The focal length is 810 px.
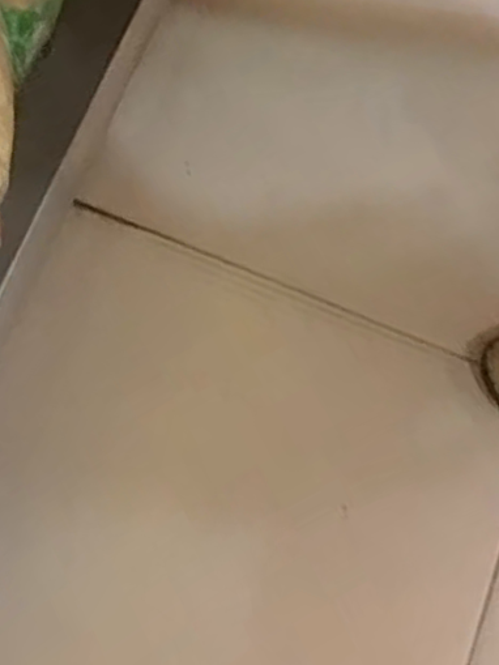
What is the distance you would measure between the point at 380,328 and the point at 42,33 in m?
0.385

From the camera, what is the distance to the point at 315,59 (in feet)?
2.617

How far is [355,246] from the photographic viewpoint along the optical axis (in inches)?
30.42

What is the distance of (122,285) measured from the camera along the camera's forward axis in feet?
2.745

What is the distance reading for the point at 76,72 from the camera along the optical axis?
0.598 m

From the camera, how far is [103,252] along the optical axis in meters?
0.830

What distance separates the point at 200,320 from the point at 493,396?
0.953 feet

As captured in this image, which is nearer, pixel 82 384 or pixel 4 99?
pixel 4 99

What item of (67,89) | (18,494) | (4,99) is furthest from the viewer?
(18,494)

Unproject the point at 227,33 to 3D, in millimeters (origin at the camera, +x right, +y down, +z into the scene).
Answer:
(-20, -298, 785)

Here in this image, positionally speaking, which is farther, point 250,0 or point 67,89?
point 250,0

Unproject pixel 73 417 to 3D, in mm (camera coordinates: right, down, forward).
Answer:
(-175, 83, 809)

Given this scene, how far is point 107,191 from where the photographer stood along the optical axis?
74.5 centimetres

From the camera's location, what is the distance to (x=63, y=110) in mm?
592

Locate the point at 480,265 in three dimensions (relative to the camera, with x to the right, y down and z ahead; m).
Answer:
(0.208, -0.064, 0.775)

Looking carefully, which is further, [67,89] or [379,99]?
[379,99]

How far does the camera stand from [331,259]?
0.765 meters

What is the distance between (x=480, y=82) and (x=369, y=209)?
0.175 m

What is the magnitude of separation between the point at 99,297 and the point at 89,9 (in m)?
0.312

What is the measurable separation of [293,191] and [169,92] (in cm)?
15.5

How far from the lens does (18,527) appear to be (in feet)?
2.496

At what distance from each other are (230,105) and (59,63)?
22.1 centimetres

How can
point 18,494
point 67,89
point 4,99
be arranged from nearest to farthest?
point 4,99
point 67,89
point 18,494
